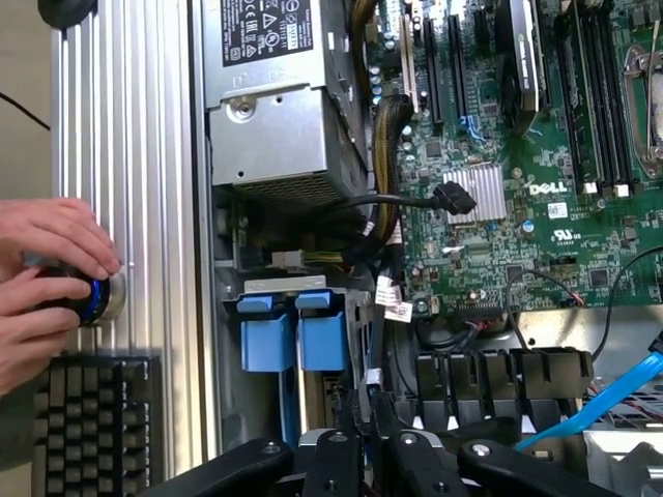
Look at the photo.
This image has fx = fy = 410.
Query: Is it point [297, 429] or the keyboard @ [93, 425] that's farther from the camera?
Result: I'd go with the keyboard @ [93, 425].
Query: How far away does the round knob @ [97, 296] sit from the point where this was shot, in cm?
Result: The round knob @ [97, 296] sits about 39.0 cm away.
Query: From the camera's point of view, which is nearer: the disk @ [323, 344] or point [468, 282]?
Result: The disk @ [323, 344] is the nearer one.
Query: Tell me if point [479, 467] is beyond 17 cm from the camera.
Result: No.
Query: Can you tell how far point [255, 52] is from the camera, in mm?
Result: It's roughly 215 mm from the lens.
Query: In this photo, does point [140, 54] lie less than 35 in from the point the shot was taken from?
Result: Yes.
